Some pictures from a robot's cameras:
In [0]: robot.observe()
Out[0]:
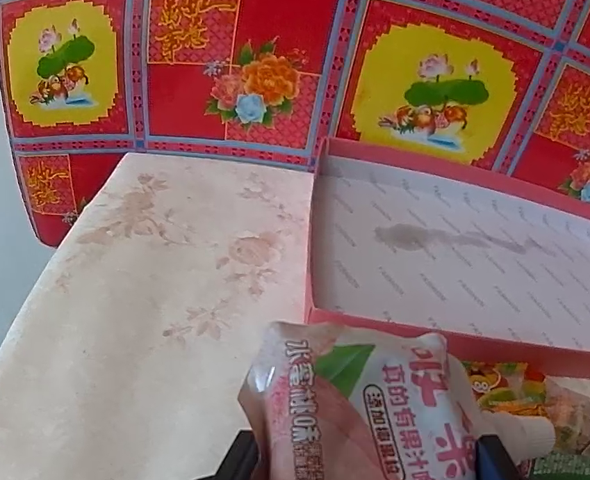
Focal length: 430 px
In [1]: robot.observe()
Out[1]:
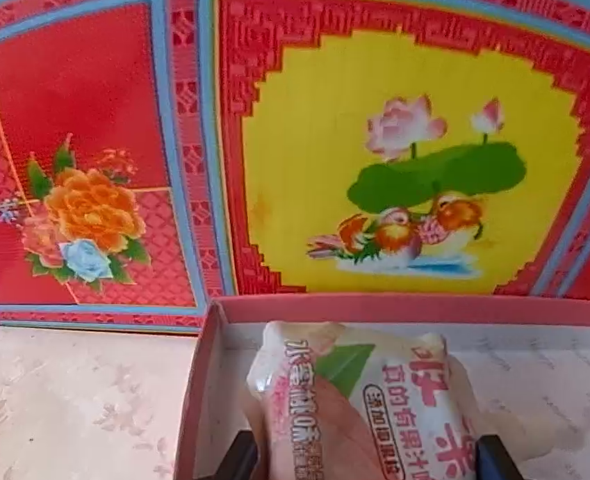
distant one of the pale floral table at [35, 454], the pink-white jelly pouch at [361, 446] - the pale floral table
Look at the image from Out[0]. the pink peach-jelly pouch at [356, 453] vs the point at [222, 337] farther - the point at [222, 337]
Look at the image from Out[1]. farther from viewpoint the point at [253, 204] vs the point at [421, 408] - the point at [253, 204]
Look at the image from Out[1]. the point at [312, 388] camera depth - 10.1 centimeters
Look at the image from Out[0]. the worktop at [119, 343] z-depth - 19.3 centimeters
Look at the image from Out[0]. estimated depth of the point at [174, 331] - 20.4 centimeters
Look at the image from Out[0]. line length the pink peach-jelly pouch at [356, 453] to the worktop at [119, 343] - 14.4 centimeters
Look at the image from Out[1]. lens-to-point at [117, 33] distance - 10.9 centimeters
